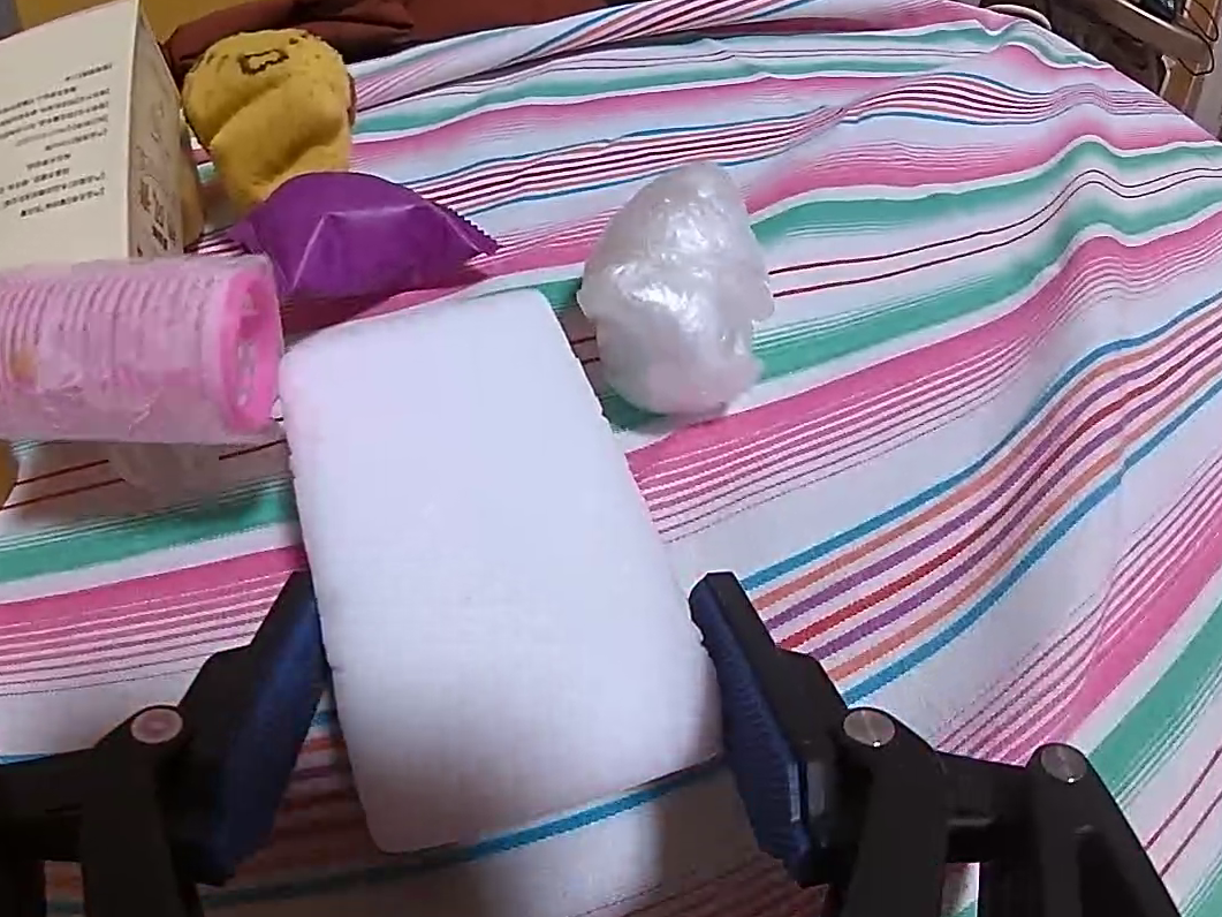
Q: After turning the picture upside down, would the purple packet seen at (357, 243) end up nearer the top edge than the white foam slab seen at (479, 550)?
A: No.
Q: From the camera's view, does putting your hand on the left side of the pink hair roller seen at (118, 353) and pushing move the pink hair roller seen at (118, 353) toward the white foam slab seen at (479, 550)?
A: Yes.
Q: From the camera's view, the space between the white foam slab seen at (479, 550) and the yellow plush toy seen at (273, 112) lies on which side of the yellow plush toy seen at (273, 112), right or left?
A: Right.
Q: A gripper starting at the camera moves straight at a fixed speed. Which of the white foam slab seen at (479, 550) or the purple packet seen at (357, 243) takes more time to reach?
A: The purple packet.
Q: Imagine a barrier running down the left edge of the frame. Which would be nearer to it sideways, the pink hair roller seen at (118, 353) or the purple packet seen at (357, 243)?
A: The pink hair roller.
